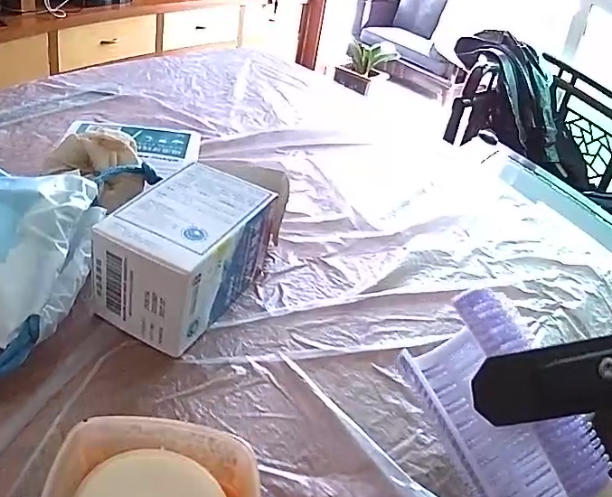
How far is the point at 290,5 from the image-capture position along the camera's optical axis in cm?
251.5

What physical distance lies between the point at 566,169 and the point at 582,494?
2145mm

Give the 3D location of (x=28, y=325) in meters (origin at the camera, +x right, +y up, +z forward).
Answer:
(-0.097, -0.025, 0.177)

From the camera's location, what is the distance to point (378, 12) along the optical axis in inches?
133.36

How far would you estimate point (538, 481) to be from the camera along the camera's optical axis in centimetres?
13.5

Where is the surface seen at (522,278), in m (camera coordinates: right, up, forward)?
(0.140, -0.012, 0.339)

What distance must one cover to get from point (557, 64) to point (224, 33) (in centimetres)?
139.3

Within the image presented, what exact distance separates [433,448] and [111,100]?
0.34m

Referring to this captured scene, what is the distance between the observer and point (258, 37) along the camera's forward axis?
2468mm

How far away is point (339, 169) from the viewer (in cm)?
38.3

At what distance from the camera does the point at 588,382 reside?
124mm

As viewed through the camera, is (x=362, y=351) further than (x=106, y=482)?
Yes

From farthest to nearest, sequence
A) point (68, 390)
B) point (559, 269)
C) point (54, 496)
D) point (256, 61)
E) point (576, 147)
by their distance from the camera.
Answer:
point (576, 147) > point (256, 61) > point (559, 269) > point (68, 390) > point (54, 496)

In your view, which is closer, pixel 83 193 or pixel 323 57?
pixel 83 193

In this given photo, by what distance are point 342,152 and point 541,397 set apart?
298mm

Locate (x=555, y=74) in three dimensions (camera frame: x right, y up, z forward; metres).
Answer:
(1.066, 0.761, 2.076)

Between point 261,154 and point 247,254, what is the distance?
0.15 metres

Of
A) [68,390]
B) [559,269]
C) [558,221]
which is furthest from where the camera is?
[558,221]

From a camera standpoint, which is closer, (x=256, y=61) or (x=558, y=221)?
(x=558, y=221)

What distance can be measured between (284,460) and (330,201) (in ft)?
0.62

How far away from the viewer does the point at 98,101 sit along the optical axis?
39.7cm

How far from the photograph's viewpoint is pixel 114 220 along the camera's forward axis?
7.84 inches

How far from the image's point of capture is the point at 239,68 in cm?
51.9
